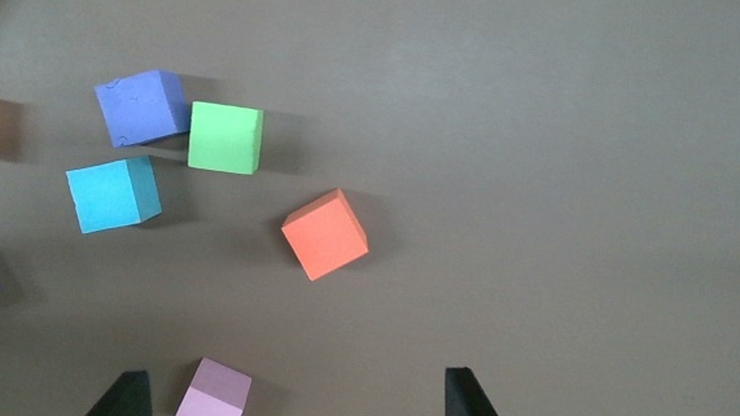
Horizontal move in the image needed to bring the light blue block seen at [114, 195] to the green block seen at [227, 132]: right.
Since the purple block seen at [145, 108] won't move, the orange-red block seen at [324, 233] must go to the left in the image to meet it.
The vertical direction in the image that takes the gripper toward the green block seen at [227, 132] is up.
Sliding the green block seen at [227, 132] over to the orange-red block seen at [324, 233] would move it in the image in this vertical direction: down.
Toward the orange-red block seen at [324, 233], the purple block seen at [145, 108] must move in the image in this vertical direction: down.
